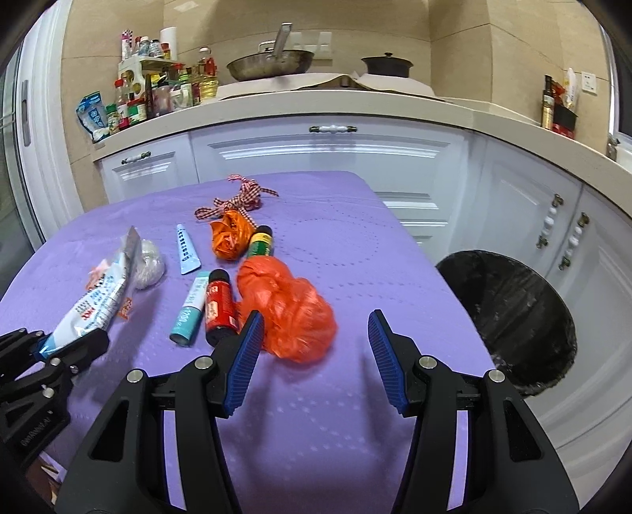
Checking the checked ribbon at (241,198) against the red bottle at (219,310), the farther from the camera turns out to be the checked ribbon.
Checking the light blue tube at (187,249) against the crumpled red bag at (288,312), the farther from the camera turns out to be the light blue tube.
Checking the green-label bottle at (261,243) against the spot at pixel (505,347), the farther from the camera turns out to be the spot at pixel (505,347).
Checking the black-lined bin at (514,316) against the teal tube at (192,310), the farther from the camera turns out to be the black-lined bin.
